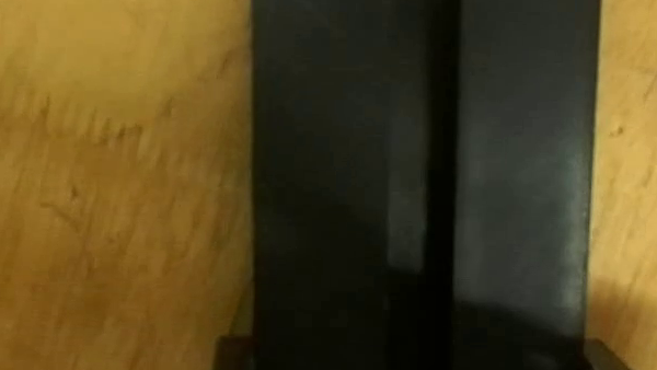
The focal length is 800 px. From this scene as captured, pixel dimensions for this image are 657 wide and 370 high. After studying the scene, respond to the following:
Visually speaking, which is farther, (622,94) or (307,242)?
(622,94)

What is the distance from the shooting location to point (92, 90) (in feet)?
0.536

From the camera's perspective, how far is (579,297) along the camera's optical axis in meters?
0.158

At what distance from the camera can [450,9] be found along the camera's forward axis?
160mm

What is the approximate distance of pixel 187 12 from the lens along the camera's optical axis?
16.4cm

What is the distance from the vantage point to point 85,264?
16.5 cm

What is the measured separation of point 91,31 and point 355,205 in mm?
64

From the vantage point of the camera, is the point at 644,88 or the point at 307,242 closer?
the point at 307,242

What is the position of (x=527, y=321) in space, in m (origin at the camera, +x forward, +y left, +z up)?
(0.157, -0.038, -0.027)

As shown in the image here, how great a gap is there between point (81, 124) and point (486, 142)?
0.081 m

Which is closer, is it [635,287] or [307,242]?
[307,242]

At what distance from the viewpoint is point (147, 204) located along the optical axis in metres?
0.166

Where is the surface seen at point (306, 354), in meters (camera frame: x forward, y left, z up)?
(0.152, 0.004, -0.032)

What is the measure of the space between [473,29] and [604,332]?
7.4cm

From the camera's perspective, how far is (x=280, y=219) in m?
0.150

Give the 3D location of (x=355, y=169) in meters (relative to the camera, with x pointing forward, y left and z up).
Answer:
(0.151, -0.005, 0.003)

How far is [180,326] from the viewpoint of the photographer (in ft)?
0.552

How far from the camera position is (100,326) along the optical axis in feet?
0.546

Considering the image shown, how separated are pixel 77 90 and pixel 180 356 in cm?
6.0

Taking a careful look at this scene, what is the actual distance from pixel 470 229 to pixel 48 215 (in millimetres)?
86

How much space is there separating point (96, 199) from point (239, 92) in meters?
0.037
